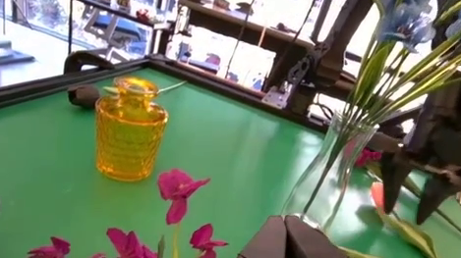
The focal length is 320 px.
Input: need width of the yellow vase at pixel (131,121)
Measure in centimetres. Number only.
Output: 6.8
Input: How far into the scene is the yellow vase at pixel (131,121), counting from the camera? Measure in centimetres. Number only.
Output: 32.4
